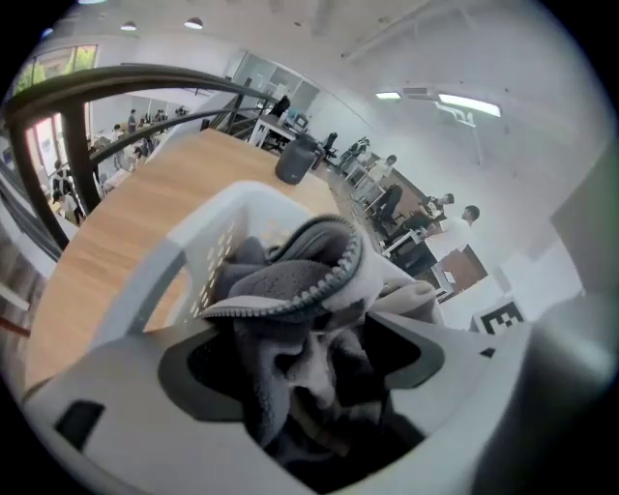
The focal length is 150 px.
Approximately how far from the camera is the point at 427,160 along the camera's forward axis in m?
2.738

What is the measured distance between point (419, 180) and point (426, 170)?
0.306 metres

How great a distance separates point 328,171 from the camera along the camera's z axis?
4.214m

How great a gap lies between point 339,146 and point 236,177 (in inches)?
219.10

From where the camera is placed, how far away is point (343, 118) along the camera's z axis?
13.221 ft

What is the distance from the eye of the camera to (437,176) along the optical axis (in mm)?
2508

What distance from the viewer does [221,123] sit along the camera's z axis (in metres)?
3.130

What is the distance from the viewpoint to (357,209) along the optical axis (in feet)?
11.130

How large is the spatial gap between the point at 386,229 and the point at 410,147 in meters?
2.509

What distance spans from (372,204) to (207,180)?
12.827 ft

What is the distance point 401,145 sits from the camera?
11.091 feet

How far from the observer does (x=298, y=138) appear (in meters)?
0.513

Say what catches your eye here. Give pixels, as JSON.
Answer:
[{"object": "zippered fleece", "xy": [289, 281]}]

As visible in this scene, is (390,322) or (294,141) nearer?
(390,322)

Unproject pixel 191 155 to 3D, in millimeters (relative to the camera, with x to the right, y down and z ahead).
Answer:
(-423, -322, 390)

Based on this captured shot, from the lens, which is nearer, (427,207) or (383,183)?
(427,207)

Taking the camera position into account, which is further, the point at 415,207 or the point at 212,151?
the point at 415,207

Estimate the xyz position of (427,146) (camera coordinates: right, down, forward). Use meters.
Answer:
(3.031, -2.539, 2.725)
